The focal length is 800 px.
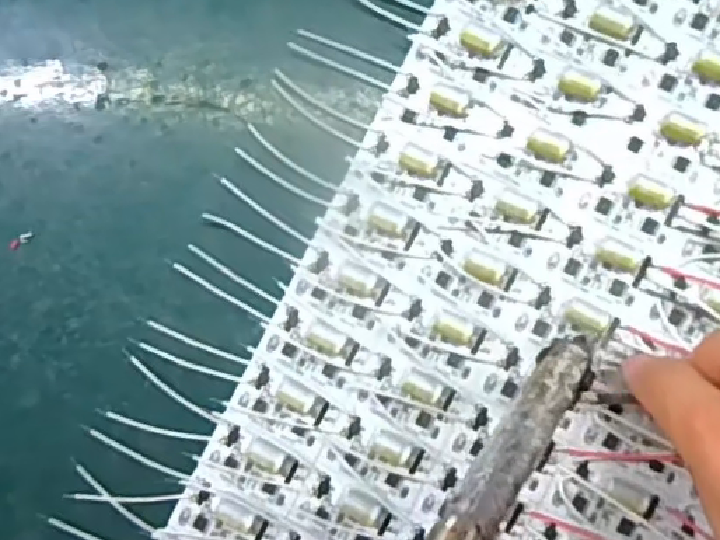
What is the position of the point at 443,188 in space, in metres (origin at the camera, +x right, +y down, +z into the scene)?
(0.027, -0.028, 0.278)

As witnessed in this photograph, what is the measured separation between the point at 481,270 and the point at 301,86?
8.7cm

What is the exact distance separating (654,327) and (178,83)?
0.588 ft

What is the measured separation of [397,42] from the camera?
0.917ft

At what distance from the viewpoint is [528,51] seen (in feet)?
0.917

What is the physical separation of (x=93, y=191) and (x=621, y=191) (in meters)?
0.180

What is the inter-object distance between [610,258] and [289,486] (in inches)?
5.05

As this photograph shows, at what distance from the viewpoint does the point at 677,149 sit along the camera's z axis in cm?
27.9

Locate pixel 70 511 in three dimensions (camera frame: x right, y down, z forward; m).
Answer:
(-0.101, 0.085, 0.272)

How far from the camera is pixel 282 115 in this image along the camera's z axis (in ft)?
0.910

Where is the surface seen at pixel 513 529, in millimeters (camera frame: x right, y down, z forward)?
(48, 84, 274)

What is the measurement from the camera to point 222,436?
27.4 cm

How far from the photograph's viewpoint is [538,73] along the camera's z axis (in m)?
0.280

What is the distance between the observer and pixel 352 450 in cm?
27.4

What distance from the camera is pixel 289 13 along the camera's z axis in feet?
0.919

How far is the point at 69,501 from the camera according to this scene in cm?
27.2

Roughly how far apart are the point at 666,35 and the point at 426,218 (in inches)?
3.82

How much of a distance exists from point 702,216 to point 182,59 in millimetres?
181
